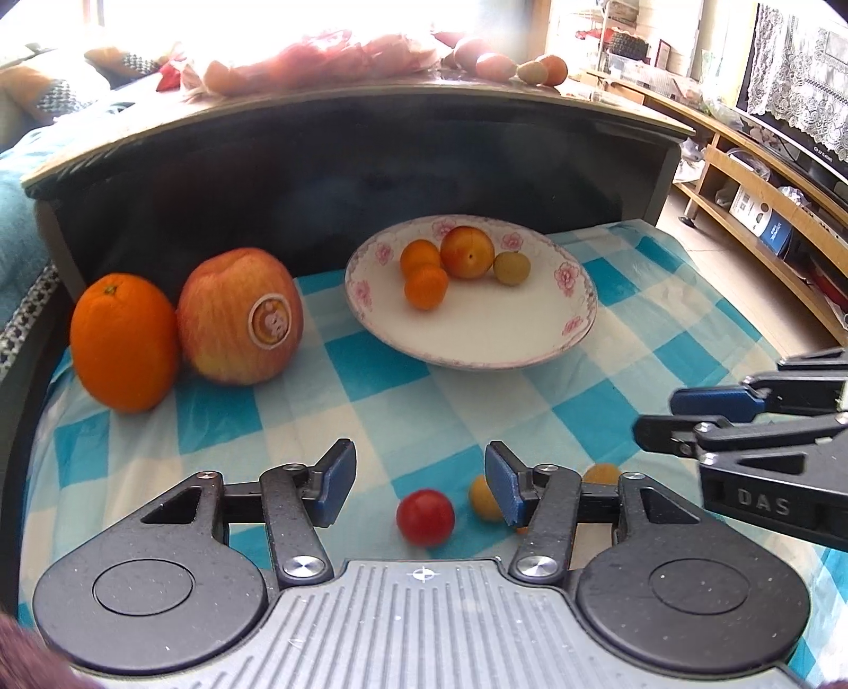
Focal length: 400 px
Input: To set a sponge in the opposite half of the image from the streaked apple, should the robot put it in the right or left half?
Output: right
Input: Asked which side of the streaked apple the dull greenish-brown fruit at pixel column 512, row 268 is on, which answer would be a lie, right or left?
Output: left
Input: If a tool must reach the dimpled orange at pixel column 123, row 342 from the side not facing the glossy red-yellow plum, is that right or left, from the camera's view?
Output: left
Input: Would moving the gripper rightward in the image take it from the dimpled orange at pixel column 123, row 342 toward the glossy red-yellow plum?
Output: yes
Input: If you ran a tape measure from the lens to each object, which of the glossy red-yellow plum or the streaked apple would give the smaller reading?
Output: the streaked apple
